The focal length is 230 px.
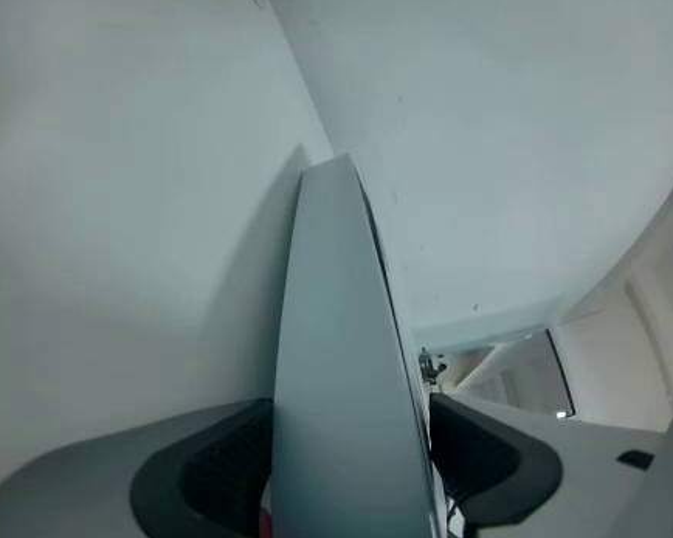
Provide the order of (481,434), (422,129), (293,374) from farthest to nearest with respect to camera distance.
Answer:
1. (422,129)
2. (293,374)
3. (481,434)

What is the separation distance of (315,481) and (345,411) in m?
0.03

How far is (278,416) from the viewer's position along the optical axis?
0.277 feet

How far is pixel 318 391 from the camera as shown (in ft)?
0.29

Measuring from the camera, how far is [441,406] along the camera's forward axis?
0.07m

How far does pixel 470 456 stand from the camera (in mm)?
51

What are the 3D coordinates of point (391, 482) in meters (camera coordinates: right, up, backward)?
(0.017, -0.072, -0.059)

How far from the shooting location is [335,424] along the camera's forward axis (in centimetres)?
7.7

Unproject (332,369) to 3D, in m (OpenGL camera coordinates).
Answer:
(-0.002, -0.042, -0.093)

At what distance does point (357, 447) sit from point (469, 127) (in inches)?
27.01

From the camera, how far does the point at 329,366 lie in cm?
9.4

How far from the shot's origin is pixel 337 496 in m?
0.06

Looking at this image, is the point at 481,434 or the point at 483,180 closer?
the point at 481,434

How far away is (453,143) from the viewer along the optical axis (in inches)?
21.14

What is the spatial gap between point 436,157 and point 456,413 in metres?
0.67

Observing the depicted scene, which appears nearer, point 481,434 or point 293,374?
point 481,434

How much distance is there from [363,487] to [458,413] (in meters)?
0.04

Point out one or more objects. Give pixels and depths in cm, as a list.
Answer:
- case (343, 420): 7.8 cm
